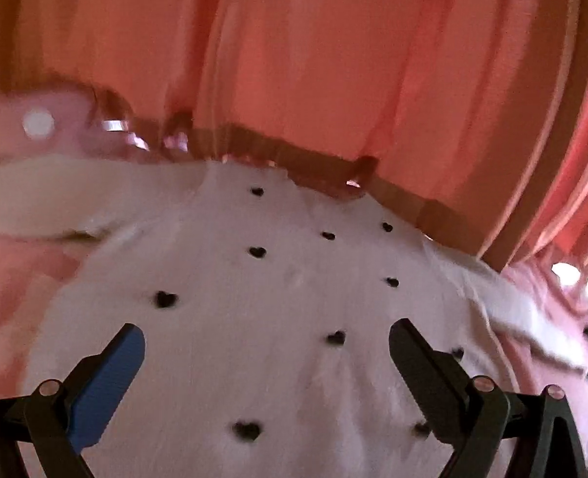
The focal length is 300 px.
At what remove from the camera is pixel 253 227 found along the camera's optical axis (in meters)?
0.38

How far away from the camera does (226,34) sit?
324 millimetres

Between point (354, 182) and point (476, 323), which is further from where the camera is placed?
point (354, 182)

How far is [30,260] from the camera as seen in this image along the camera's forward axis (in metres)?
0.22

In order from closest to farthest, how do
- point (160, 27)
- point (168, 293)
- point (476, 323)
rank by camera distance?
1. point (168, 293)
2. point (160, 27)
3. point (476, 323)

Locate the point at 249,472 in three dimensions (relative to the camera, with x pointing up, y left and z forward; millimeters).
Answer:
(-153, 24, 151)

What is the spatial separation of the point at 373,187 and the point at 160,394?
45.5cm

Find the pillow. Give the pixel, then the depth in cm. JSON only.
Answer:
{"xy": [31, 126], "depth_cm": 28.8}

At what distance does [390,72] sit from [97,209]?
0.45 meters

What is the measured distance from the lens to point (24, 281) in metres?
0.20

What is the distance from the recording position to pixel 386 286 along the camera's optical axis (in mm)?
369

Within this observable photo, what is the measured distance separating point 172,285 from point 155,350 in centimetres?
7.1

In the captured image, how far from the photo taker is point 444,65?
1.189 feet

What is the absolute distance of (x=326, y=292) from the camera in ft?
1.07

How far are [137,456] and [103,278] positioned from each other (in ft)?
0.51

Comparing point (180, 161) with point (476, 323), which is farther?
point (180, 161)

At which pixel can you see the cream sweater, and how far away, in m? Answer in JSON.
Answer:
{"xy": [265, 387], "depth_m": 0.210}

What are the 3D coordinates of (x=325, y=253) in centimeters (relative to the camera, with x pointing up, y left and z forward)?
(-1.9, -4.1, 38.7)

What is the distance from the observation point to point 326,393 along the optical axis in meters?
0.22
